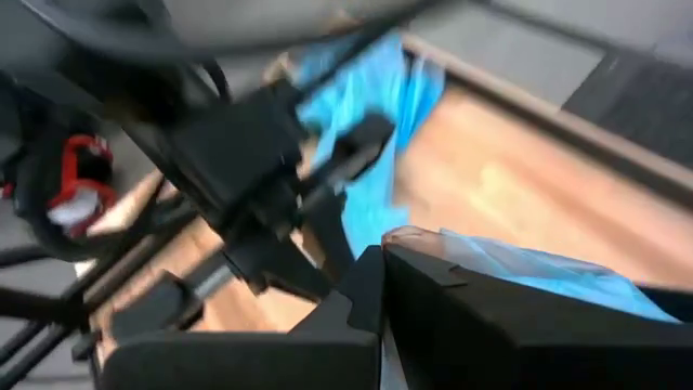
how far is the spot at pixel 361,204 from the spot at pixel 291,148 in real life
Around 35.8 centimetres, point to point.
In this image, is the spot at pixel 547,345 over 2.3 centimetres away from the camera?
Yes
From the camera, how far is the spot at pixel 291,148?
Maybe 14.9 centimetres.
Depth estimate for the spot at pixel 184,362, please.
Roughly 3.6 centimetres from the viewpoint.
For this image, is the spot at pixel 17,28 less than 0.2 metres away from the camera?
Yes
